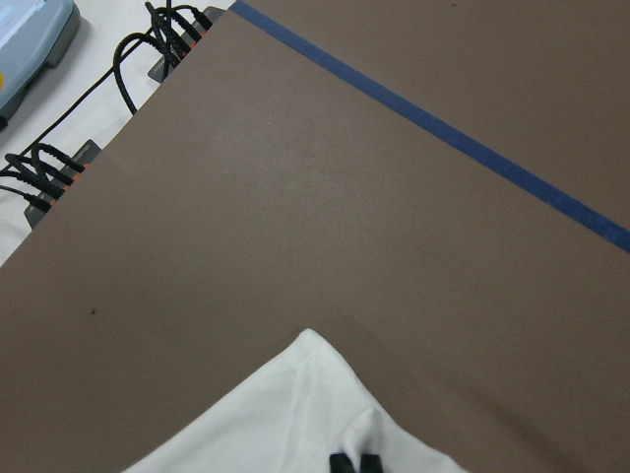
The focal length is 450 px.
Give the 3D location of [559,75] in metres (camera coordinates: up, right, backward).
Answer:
(0.091, 0.139, -0.260)

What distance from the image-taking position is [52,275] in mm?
296

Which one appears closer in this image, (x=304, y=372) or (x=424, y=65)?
(x=304, y=372)

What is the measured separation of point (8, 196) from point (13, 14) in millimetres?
197

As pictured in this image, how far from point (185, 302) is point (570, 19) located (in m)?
0.28

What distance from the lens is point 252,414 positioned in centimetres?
23.9

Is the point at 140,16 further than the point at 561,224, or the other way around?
the point at 140,16

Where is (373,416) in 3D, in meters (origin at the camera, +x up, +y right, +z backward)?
(-0.084, 0.027, -0.211)

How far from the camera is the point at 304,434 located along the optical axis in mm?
228

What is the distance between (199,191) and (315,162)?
0.252ft

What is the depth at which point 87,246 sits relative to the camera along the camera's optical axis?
0.30 metres

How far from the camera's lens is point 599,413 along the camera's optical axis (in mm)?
207

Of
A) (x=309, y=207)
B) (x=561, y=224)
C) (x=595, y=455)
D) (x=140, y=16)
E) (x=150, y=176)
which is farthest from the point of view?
(x=140, y=16)

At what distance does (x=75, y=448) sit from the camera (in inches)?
10.09

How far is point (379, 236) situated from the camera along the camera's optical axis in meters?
0.26

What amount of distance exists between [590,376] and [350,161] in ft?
0.54

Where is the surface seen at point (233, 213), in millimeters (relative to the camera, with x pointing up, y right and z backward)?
(13, -51, -280)

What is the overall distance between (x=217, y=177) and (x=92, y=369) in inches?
5.38

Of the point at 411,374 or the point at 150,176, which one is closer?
the point at 411,374

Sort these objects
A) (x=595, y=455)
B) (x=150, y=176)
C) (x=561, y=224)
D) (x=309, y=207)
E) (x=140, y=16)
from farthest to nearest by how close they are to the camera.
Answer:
(x=140, y=16)
(x=150, y=176)
(x=309, y=207)
(x=561, y=224)
(x=595, y=455)

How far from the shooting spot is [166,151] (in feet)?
1.00

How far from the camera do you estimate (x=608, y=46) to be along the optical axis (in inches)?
10.19

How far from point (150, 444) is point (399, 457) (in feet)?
0.44
